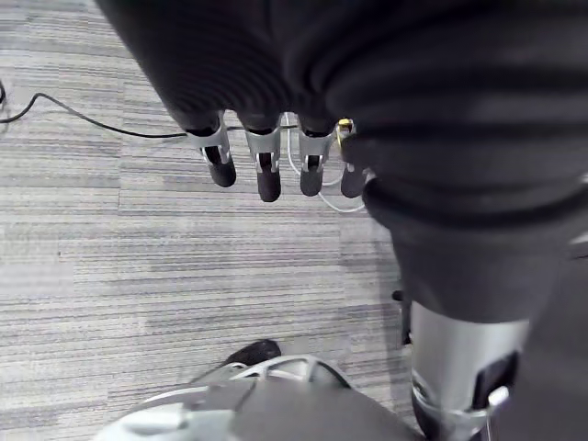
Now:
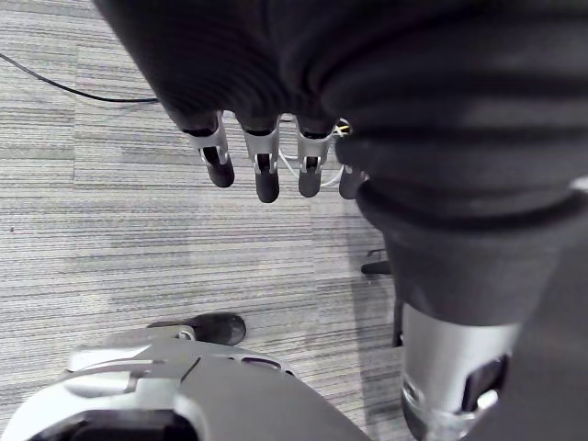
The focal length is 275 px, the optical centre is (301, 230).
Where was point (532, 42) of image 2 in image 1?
on the gripper
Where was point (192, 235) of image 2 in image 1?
[226, 260]
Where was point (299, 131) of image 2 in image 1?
on the gripper
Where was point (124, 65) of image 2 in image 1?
hidden
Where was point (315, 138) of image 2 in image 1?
on the gripper
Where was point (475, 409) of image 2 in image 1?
on the gripper
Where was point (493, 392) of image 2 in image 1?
on the gripper
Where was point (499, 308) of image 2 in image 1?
on the gripper
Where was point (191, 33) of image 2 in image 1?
on the gripper
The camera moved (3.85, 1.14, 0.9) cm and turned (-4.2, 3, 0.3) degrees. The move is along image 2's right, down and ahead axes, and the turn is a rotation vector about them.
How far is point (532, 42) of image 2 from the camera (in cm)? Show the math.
In image 1: it moves with the camera, so can't triangulate
Estimated depth ≈ 3.9 cm
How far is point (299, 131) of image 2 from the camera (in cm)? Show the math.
In image 1: it moves with the camera, so can't triangulate
Estimated depth ≈ 14.4 cm
